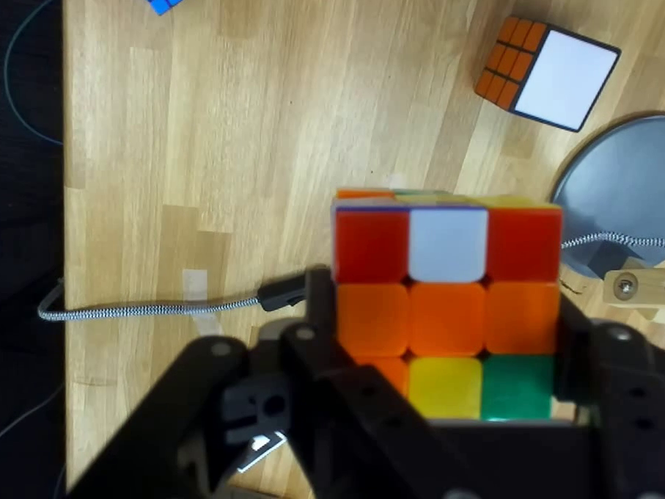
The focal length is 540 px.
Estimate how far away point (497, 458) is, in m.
0.088
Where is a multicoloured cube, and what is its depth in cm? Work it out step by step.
Pixel: (445, 257)
Endpoints: (337, 301), (558, 308)
Apparent size = sqrt((558 - 337)^2 + (308 - 301)^2) = 221 px
Real size: about 5.7 cm
Distance from the camera = focal length * real size / apparent size = 540 * 5.7 / 221 = 13.9 cm
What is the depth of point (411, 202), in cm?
14.1
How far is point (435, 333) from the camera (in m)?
0.138
